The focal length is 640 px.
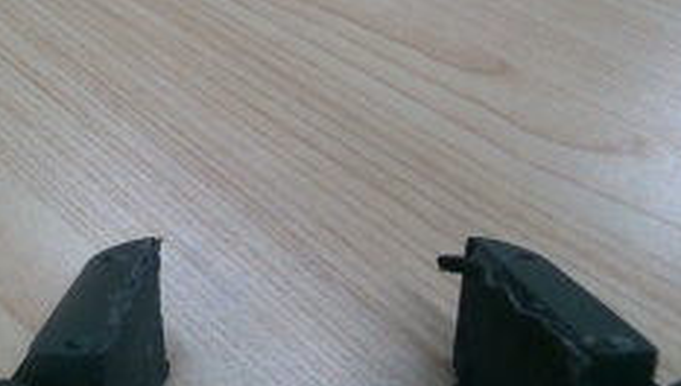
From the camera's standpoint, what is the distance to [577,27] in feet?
0.545

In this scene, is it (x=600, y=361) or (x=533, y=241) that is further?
(x=533, y=241)

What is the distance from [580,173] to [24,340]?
114 millimetres

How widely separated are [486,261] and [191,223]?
5.9 cm

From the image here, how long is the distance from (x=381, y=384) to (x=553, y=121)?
7.3 cm

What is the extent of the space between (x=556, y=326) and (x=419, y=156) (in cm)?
6.9

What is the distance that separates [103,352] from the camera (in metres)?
0.062

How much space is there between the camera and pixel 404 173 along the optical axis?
0.441ft

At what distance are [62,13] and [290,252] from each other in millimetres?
88

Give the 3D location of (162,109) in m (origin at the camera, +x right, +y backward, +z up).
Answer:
(-0.039, -0.139, 0.018)

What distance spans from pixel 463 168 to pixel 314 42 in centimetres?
4.8

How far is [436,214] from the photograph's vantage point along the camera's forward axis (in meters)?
0.129

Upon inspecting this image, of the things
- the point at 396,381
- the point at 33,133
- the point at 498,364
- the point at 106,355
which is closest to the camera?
the point at 106,355

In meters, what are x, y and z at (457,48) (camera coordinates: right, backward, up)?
(0.027, -0.158, 0.034)

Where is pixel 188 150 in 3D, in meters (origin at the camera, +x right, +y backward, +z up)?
(-0.032, -0.132, 0.009)

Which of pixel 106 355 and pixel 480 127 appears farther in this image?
pixel 480 127

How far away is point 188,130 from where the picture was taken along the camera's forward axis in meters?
0.136

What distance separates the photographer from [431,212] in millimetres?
129

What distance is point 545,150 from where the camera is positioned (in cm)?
14.2

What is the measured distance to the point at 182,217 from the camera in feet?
0.402

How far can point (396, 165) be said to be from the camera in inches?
5.34

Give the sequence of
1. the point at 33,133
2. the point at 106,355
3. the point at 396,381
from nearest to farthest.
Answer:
the point at 106,355
the point at 396,381
the point at 33,133

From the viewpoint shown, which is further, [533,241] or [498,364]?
[533,241]
